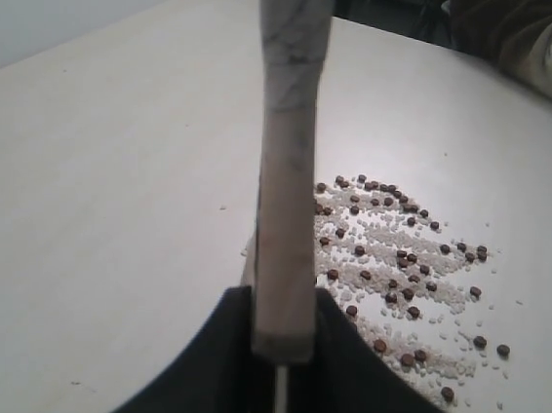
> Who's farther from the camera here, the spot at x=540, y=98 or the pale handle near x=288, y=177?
the spot at x=540, y=98
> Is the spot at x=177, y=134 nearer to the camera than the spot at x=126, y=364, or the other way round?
the spot at x=126, y=364
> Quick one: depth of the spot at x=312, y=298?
8.5 cm
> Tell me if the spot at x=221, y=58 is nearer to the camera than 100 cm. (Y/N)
Y
